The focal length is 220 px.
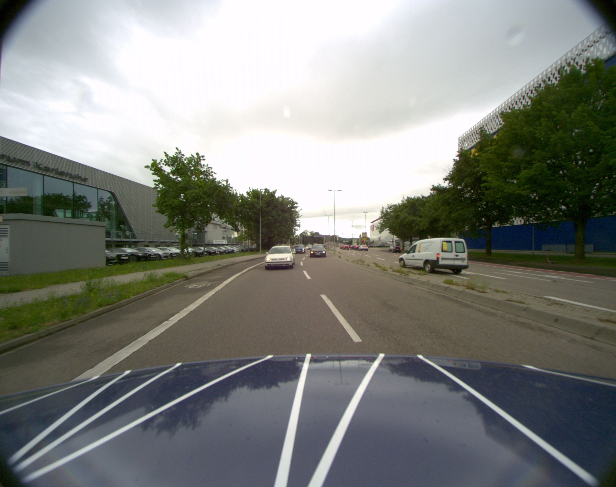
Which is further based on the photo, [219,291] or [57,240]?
[57,240]

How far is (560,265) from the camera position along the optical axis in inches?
714

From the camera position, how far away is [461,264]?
908 centimetres

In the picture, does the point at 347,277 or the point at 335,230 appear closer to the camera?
the point at 347,277

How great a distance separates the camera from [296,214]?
47396 millimetres

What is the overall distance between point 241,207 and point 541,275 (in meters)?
32.4

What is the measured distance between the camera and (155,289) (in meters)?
7.87

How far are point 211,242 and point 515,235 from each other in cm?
6645

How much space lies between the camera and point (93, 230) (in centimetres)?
1241

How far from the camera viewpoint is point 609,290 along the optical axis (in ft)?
25.5

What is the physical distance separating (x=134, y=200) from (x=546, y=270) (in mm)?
48998

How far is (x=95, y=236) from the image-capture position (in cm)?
1260

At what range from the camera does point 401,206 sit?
52.0 m

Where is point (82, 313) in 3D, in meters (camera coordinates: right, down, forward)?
(-5.19, 1.54, 4.95)

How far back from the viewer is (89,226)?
40.2 ft

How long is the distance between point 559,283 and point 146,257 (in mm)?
24538

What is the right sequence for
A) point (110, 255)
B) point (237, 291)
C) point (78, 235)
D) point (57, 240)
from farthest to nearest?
1. point (110, 255)
2. point (78, 235)
3. point (57, 240)
4. point (237, 291)

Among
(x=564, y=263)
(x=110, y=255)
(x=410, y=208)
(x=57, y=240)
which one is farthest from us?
(x=410, y=208)

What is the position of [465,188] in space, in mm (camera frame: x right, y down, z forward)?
(20064, -7276, 27694)

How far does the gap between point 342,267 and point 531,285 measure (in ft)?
27.9

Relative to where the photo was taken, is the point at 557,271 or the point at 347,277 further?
the point at 557,271

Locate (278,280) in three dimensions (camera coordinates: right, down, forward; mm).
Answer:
(-1408, 1594, 10051)

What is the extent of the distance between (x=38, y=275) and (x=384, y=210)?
6057cm
